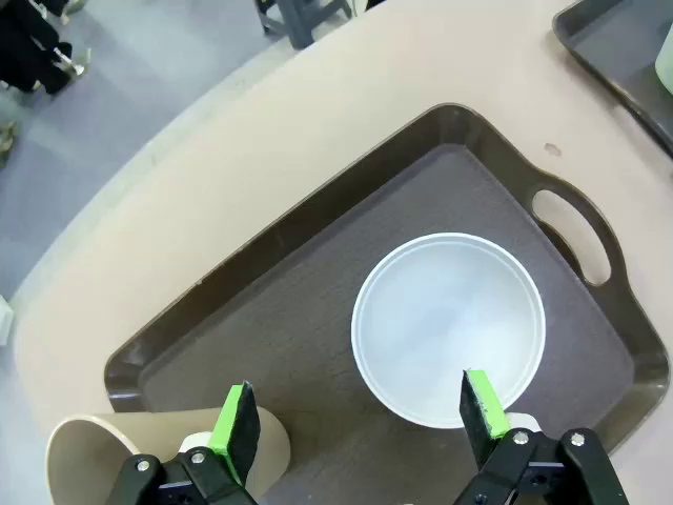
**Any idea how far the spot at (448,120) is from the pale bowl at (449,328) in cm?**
approximately 16.0 centimetres

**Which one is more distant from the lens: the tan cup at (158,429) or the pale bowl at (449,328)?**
the pale bowl

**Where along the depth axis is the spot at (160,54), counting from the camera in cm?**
approximately 168.4 centimetres

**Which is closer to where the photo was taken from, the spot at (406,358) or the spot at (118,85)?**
the spot at (406,358)

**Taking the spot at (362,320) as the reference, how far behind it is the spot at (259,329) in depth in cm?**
approximately 6.5 centimetres

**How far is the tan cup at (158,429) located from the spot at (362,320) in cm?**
approximately 12.9 centimetres

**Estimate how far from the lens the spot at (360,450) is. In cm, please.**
approximately 25.1 centimetres

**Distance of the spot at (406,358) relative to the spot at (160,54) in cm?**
approximately 209.0 centimetres

